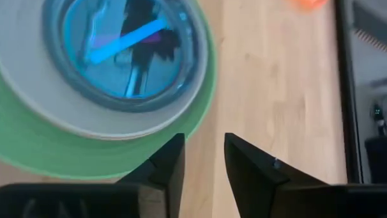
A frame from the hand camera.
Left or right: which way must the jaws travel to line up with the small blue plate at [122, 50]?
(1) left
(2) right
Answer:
1
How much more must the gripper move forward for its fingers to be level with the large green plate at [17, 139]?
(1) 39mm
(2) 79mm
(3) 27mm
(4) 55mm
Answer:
1
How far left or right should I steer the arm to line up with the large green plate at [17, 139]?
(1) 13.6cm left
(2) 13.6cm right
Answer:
1
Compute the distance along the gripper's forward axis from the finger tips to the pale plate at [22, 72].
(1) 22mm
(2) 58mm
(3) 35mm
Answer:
2
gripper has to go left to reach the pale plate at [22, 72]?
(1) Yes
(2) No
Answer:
1
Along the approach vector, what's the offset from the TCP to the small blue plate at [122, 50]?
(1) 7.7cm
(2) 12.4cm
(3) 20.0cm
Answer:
2
